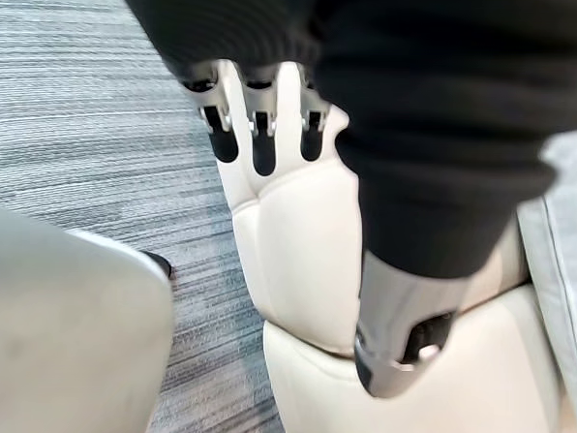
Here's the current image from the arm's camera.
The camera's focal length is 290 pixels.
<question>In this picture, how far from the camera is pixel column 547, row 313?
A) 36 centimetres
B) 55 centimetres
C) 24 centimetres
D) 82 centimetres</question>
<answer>A</answer>
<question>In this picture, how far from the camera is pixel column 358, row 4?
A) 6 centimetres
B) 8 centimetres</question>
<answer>A</answer>
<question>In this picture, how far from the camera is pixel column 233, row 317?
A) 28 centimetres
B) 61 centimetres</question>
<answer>B</answer>
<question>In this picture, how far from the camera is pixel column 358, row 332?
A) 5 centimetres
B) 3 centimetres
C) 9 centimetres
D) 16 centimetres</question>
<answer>C</answer>
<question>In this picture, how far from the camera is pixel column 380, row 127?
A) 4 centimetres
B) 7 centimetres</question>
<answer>B</answer>
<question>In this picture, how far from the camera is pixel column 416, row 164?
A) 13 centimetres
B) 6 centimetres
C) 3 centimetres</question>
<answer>B</answer>
